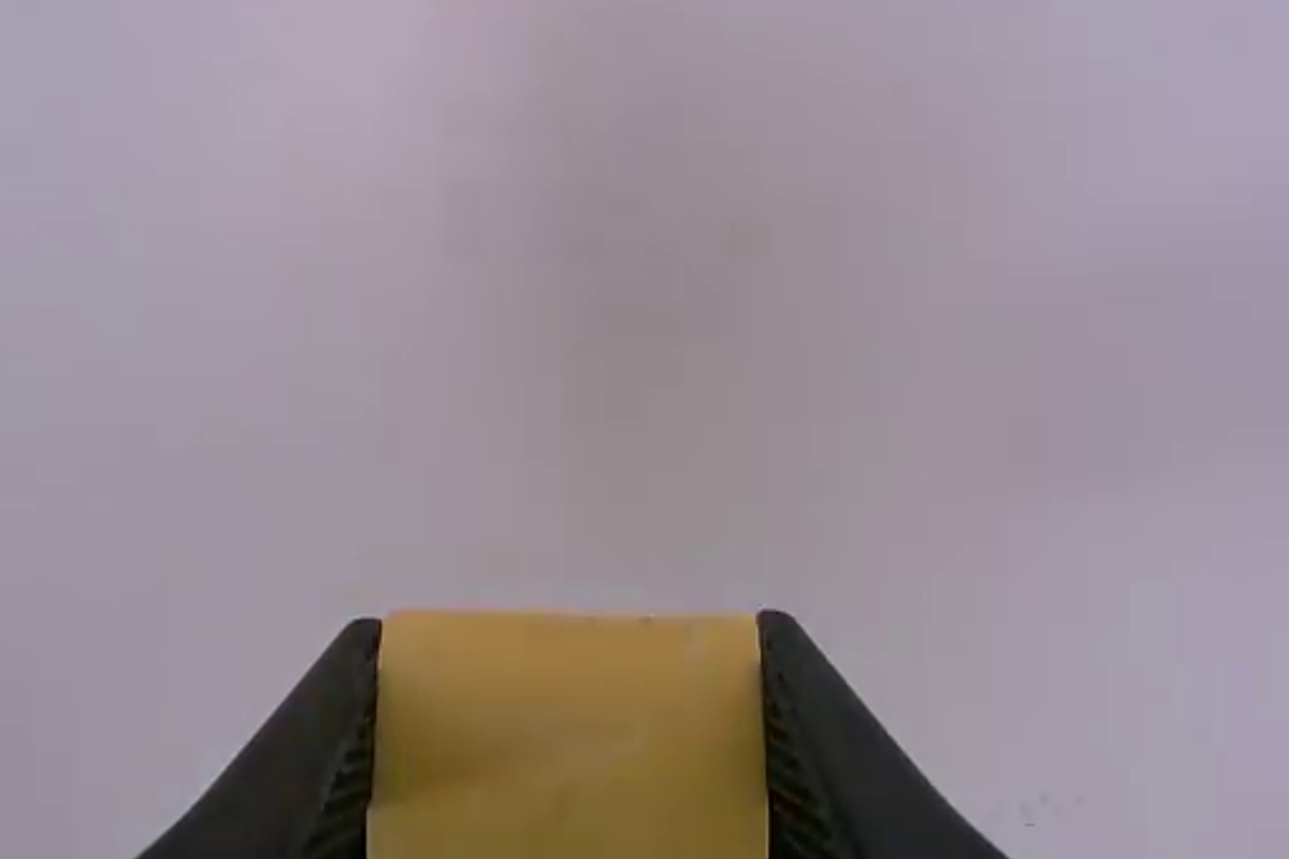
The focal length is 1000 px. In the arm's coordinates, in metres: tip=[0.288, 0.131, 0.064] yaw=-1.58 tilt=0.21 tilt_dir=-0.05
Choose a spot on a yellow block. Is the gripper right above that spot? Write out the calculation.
Yellow block: at (569, 766)
Spot straight below the gripper: (574, 675)
Error right in the picture ≈ 0.000 m
Error up in the picture ≈ 0.003 m
Picture right, in the arm's axes = (cos(yaw), sin(yaw)) = (cos(-1.58), sin(-1.58)) = (-0.009, -1.000)
Picture up, in the arm's axes = (-sin(yaw), cos(yaw)) = (1.000, -0.009)
Move = error right × picture right + error up × picture up = 0.000 × (-0.009, -1.000) + 0.003 × (1.000, -0.009) = (0.003, 0.000) m
Goal = tip + move = (0.288, 0.131) + (0.003, 0.000) = (0.291, 0.131) m
Distance to move = √(0.003² + 0.000²) = 0.003 m
Lined up (within 0.02 m)? 0.003 < 0.02, so yes
